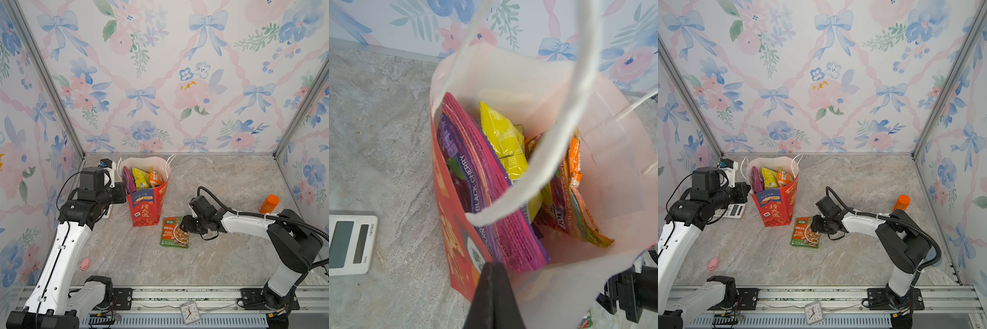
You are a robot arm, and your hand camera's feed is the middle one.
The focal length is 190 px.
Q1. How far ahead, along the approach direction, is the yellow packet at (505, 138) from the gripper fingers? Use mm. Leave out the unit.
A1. 110

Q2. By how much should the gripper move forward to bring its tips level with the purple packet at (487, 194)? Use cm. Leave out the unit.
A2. 4.6

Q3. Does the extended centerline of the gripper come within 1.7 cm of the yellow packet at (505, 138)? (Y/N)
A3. N.

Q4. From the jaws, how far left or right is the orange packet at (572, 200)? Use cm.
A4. right: 7.8

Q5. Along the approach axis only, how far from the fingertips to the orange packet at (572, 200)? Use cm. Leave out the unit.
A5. 9.1

